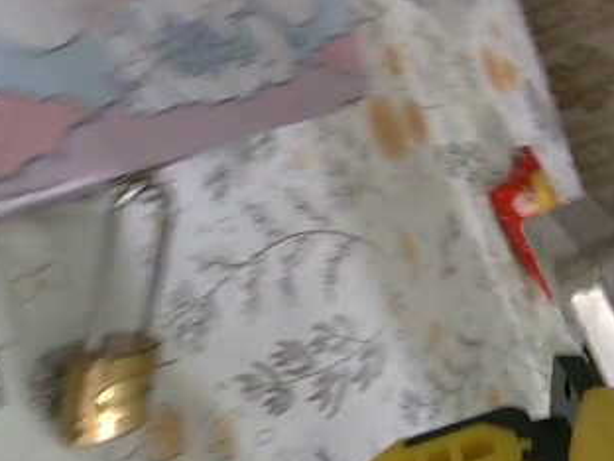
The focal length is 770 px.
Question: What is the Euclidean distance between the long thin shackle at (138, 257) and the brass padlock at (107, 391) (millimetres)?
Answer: 57 millimetres

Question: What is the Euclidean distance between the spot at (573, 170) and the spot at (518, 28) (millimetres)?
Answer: 136 millimetres

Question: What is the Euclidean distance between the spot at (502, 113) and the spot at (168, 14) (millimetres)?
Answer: 462 millimetres

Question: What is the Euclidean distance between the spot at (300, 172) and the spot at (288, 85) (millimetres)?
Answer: 134 millimetres

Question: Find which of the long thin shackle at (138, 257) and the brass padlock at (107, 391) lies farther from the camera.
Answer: the long thin shackle

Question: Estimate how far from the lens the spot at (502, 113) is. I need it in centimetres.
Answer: 59.7 centimetres

